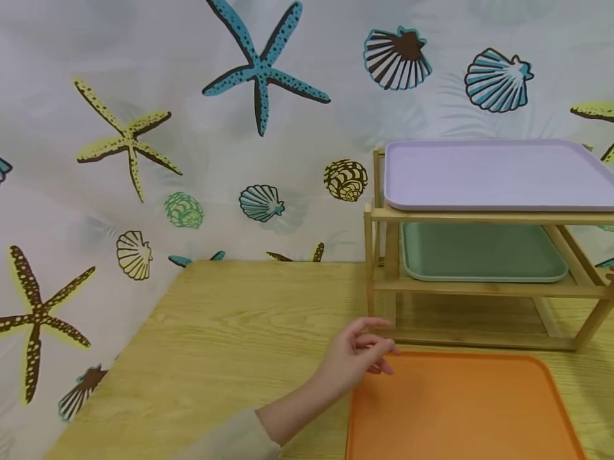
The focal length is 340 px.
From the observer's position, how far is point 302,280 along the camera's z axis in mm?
737

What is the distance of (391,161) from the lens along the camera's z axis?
497 millimetres

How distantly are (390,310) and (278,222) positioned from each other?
30.2 cm

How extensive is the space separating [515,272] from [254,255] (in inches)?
21.54

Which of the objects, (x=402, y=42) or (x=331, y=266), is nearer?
(x=402, y=42)

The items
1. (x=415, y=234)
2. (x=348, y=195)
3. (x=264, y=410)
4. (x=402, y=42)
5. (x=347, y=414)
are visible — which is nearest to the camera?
(x=264, y=410)

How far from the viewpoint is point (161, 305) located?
0.753m

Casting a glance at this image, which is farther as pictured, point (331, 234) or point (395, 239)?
point (331, 234)

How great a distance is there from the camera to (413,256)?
0.531 metres

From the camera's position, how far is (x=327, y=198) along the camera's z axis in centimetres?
66.0

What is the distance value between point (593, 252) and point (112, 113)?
0.907 metres

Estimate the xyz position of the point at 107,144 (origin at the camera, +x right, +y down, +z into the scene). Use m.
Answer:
(-0.304, -0.147, 0.575)

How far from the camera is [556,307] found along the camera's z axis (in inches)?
22.69

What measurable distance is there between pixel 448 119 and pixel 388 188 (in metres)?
0.196

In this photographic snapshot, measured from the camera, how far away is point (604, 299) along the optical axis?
0.429m

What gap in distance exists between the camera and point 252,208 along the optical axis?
70.4 centimetres

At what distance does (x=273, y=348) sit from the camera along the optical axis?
0.609m

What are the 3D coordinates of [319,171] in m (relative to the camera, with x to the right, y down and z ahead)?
(0.024, -0.118, 0.623)

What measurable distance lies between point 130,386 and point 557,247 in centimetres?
73.0

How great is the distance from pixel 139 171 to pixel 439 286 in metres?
0.558

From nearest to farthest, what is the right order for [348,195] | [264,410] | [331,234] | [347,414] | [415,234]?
[264,410] < [347,414] < [415,234] < [348,195] < [331,234]

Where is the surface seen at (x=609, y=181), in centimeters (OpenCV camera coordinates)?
(38.8, -7.0, 38.5)

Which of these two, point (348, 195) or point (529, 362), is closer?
point (529, 362)
